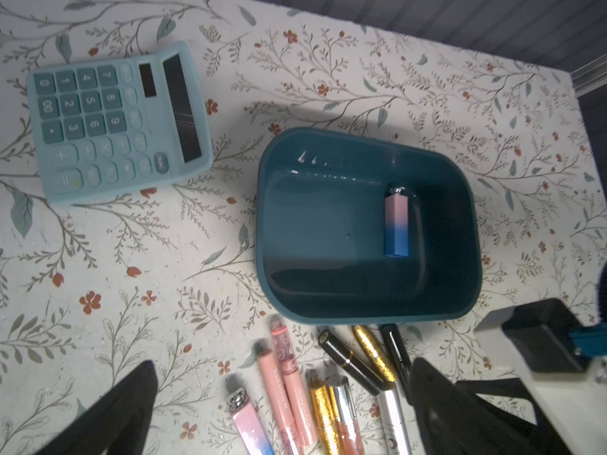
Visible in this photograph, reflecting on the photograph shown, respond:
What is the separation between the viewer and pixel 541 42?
482 mm

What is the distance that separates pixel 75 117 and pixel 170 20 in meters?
0.151

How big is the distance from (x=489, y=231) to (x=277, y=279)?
1.080ft

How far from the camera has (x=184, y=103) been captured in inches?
8.86

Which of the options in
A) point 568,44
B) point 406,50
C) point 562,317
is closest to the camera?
point 562,317

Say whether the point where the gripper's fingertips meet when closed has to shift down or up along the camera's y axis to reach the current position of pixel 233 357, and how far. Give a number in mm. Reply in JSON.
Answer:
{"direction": "down", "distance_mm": 67}

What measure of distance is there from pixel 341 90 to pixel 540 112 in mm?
407

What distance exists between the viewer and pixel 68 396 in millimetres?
188

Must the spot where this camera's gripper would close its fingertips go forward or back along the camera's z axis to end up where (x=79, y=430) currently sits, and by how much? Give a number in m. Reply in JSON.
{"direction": "back", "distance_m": 0.036}

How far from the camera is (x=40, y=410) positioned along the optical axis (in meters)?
0.180

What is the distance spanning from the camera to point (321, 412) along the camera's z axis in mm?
248

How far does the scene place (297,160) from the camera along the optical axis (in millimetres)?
278

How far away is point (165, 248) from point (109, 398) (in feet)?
0.599

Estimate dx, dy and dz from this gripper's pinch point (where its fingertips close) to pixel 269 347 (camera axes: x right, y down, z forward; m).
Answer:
(-0.027, 0.063, 0.161)

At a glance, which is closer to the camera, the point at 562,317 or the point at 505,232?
the point at 562,317

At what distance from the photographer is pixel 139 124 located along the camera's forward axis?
219 millimetres

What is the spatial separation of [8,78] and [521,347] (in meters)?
0.441

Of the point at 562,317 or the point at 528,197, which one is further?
the point at 528,197

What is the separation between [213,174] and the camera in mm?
262

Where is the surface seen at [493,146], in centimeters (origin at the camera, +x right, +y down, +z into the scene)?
(30.0, -12.2, 43.8)

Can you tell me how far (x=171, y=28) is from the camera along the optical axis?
0.886 ft

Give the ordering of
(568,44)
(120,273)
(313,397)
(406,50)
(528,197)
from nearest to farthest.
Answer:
(120,273)
(313,397)
(406,50)
(528,197)
(568,44)

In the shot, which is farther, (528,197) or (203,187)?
(528,197)

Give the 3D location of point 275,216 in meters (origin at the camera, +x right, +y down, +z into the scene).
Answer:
(-0.032, -0.011, 0.274)

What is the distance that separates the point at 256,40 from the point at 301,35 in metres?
0.064

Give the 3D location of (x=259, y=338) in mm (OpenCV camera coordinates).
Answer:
(-46, 105, 253)

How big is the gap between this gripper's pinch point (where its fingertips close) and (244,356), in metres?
0.172
